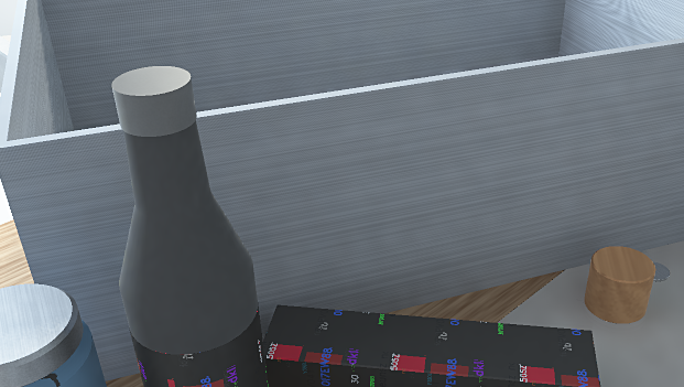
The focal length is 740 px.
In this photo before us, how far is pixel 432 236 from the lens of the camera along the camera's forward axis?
0.499 m

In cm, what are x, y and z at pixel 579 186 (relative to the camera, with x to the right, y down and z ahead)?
(16.9, -0.5, 51.8)

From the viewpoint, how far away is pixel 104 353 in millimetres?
464

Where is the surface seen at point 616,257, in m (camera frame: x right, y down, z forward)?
(0.190, 0.044, 0.506)

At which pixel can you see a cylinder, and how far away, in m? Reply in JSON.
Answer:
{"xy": [619, 285], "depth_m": 0.485}

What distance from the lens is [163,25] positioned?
0.770m

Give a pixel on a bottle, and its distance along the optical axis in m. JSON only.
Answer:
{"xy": [190, 291], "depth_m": 0.314}

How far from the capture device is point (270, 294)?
0.481 metres

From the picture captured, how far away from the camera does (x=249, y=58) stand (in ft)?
2.672

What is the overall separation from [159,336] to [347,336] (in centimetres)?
15.1

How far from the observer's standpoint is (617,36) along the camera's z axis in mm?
815

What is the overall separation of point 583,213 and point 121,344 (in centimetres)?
33.0

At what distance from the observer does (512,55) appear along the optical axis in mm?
914

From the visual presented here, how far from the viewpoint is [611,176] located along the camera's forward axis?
523 mm

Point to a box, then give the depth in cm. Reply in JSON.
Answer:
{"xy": [433, 367], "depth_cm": 42.1}

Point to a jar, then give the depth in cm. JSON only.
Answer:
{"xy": [29, 385], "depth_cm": 32.2}

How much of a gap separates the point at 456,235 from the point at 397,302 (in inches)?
2.52
